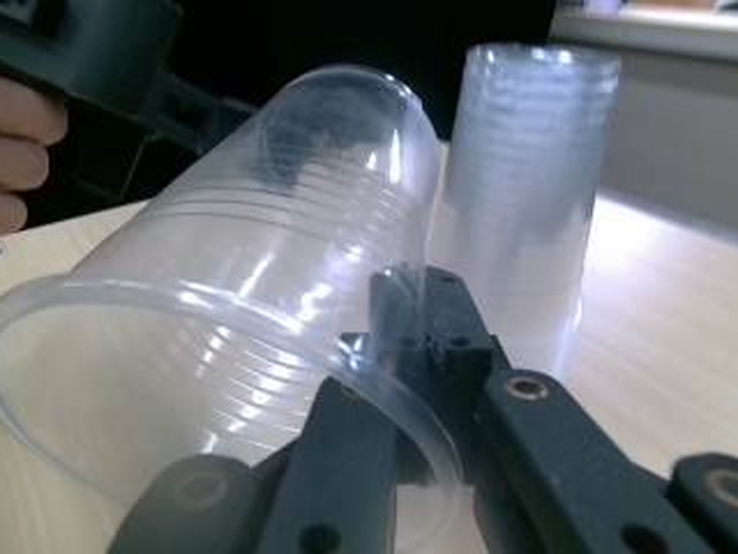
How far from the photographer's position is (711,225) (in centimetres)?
134.8

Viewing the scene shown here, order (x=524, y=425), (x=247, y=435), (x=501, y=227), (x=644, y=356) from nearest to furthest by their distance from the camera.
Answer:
(x=524, y=425)
(x=247, y=435)
(x=501, y=227)
(x=644, y=356)

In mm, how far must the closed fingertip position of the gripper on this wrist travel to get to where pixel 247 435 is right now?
69

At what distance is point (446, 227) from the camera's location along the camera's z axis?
191 mm

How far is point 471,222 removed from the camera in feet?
0.588

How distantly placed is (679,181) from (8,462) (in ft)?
5.189

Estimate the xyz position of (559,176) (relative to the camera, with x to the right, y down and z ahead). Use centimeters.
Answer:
(6.2, -3.3, 16.2)

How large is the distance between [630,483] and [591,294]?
13.92 inches

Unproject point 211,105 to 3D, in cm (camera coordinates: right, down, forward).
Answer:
(-5.5, -5.9, 17.2)

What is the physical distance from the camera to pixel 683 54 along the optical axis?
50.89 inches

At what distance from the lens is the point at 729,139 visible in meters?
1.264

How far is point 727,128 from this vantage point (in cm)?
126.0

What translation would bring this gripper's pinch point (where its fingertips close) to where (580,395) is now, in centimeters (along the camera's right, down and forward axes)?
(11.3, 6.2, 17.5)

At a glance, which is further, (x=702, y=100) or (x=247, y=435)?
(x=702, y=100)

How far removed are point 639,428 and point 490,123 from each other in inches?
7.83

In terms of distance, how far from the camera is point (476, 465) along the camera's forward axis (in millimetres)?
77

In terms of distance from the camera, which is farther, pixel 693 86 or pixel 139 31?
pixel 693 86

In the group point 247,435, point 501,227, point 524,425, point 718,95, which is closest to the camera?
point 524,425

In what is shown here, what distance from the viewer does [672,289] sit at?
1.262 ft

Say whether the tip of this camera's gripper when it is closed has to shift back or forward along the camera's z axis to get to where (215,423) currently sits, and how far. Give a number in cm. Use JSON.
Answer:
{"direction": "forward", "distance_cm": 3.4}

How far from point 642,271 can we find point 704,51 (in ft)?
3.913

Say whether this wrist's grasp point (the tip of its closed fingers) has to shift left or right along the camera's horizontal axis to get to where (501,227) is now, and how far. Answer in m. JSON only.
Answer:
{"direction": "right", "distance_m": 0.037}

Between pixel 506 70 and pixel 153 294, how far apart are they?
13.3cm

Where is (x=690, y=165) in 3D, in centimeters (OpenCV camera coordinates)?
(87.0, -30.3, 134.9)

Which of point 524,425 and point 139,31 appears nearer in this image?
point 524,425

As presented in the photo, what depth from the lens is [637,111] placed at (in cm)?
142.2

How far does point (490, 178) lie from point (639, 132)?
1512 mm
